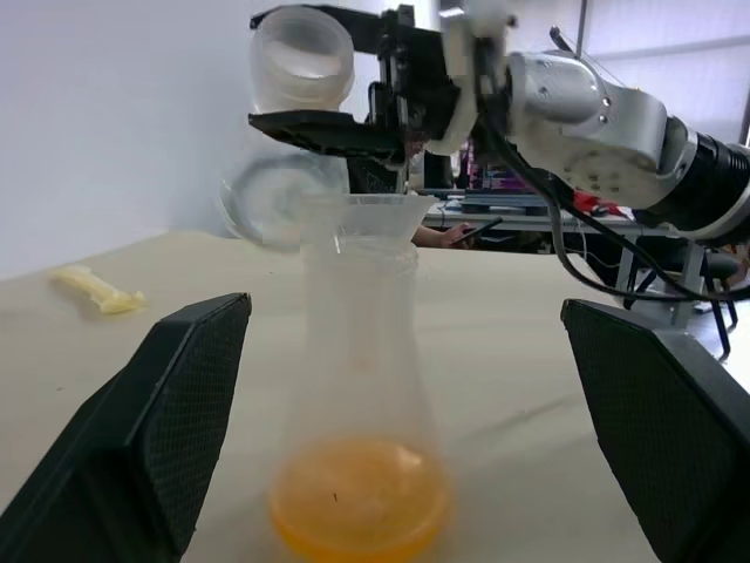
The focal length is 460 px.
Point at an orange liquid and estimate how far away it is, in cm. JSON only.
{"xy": [360, 511], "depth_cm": 21.6}
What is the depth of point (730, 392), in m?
0.06
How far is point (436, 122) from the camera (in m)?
0.25
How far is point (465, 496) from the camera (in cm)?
22.9
